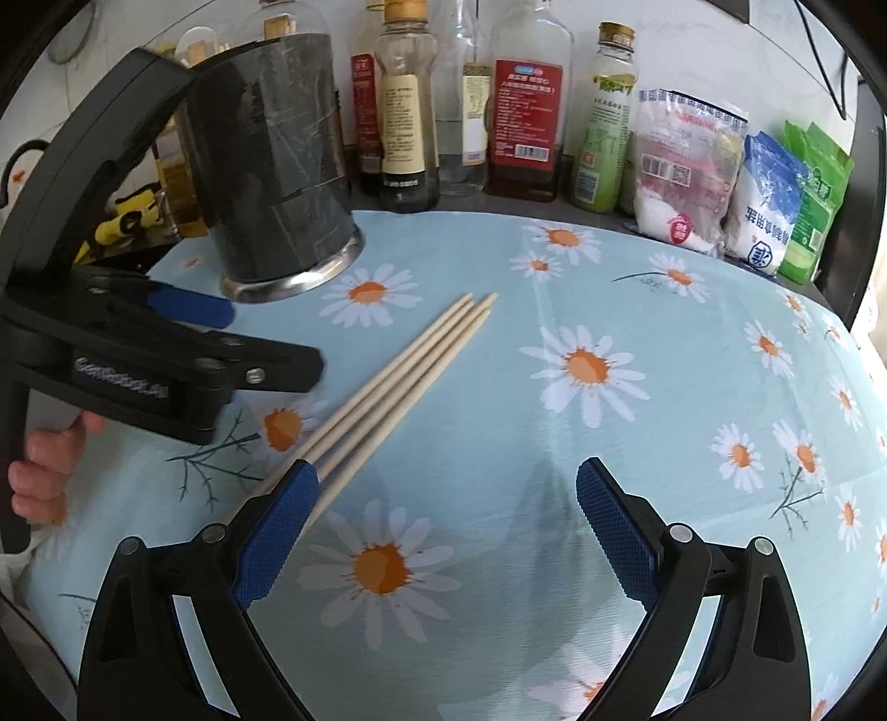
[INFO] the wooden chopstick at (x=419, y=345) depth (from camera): 17.0 cm.
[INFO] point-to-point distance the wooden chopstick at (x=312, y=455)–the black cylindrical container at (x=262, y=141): 16.0 cm.
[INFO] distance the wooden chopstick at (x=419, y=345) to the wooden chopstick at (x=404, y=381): 2.3 cm.
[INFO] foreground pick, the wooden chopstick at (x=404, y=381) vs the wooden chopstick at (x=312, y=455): The wooden chopstick at (x=312, y=455).
